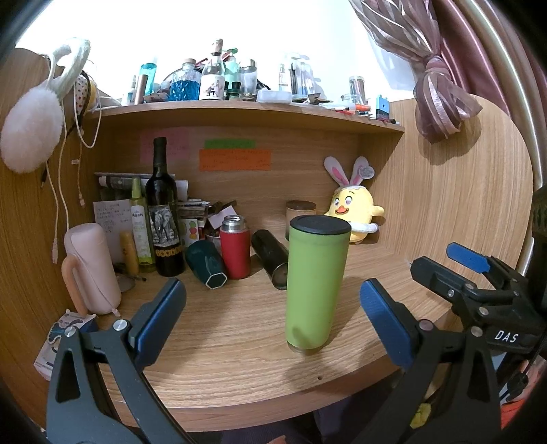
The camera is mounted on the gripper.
Question: What's your best estimate of how long the red flask is?
A. 23.7 centimeters B. 7.4 centimeters C. 4.1 centimeters D. 13.2 centimeters
Answer: D.

Question: How far should the jaws open to grab the red flask?
A. 5.8 centimeters B. 2.7 centimeters
Answer: A.

Question: distance camera the red flask
A. 8.1 centimeters B. 23.4 centimeters C. 39.7 centimeters D. 13.7 centimeters
Answer: C.

Question: In this picture, how far from the camera is the black tumbler @ (x=270, y=252)?
A. 12.6 centimeters B. 43.8 centimeters C. 19.1 centimeters D. 28.9 centimeters
Answer: B.

Question: How far from the camera would you say the green tumbler @ (x=320, y=239) is?
A. 29.1 centimeters B. 19.0 centimeters C. 12.4 centimeters D. 44.5 centimeters
Answer: B.

